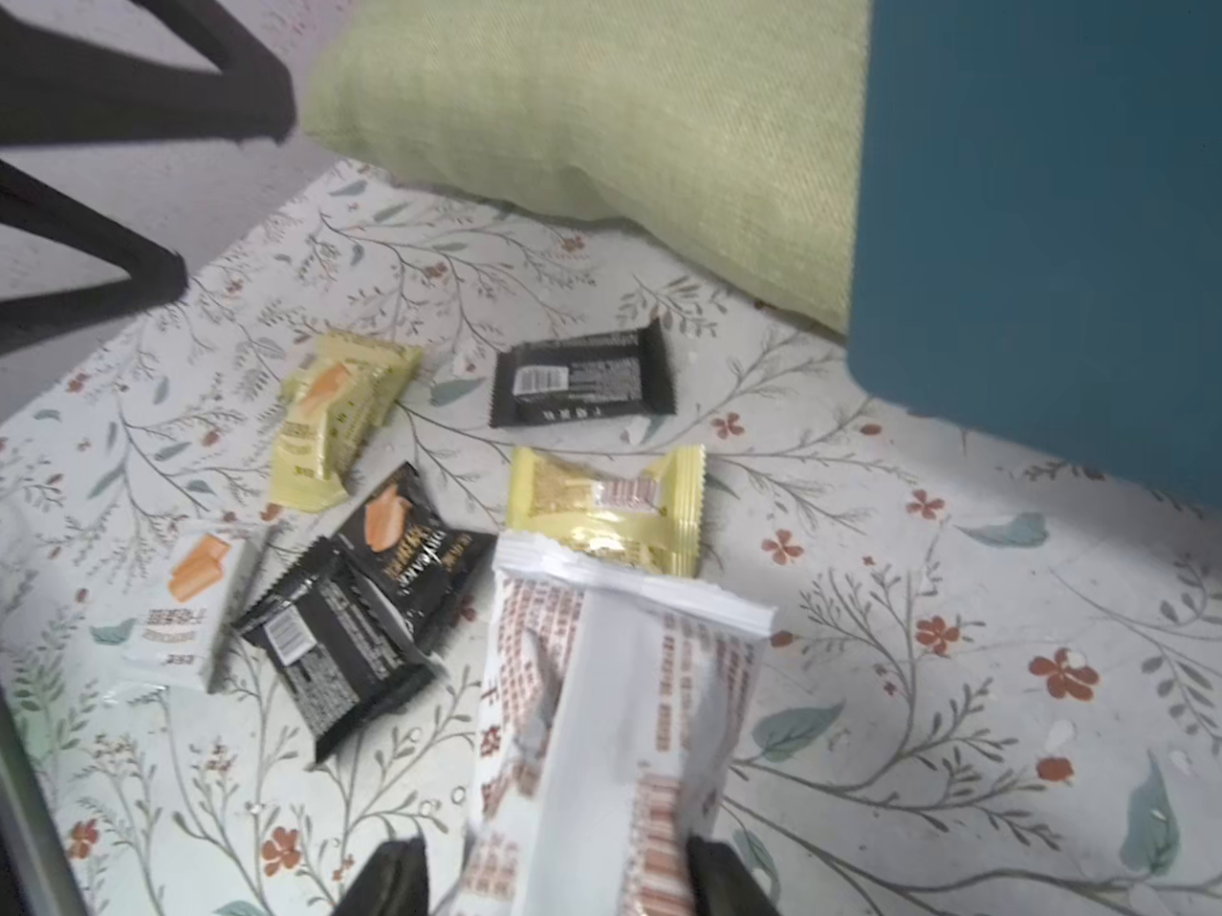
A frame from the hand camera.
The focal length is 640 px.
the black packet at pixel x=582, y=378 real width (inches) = 1.6
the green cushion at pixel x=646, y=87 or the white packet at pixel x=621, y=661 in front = white packet
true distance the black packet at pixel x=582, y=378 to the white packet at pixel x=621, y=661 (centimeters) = 22.3
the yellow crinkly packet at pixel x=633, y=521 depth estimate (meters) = 0.242
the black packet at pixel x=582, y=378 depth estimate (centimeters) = 30.7
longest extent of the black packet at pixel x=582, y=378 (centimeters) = 8.4
